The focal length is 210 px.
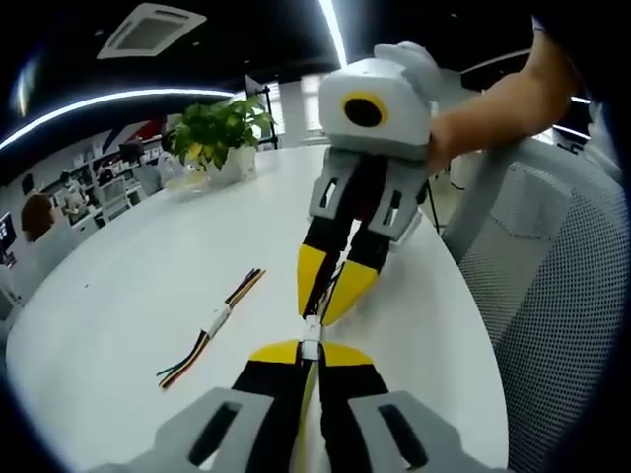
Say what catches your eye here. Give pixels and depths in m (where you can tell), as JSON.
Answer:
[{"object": "grey mesh chair", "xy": [563, 295]}, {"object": "round white table", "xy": [129, 286]}, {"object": "white connector", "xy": [215, 326], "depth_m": 0.154}, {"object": "green potted plant", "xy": [222, 133], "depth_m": 0.544}]

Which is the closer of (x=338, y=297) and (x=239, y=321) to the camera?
(x=338, y=297)

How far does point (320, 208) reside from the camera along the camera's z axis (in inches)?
5.76

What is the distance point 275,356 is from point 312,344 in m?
0.04

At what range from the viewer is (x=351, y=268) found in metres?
0.13

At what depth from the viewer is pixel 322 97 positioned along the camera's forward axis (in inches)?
4.19

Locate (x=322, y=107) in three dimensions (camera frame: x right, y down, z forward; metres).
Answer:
(0.006, -0.089, 0.114)

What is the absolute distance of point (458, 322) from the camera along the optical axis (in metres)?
0.13

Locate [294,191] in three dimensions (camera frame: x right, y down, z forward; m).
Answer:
(-0.044, -0.121, 0.468)

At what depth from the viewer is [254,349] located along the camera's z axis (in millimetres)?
140

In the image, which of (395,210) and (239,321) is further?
(239,321)

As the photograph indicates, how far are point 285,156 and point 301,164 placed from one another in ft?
1.24

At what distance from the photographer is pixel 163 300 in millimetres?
191

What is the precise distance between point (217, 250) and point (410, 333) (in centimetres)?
25.9

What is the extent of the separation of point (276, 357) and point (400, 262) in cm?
17.5

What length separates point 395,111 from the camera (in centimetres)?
9.5

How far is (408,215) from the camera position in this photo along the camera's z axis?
0.12 meters

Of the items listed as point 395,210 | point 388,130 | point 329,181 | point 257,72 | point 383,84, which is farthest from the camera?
point 257,72
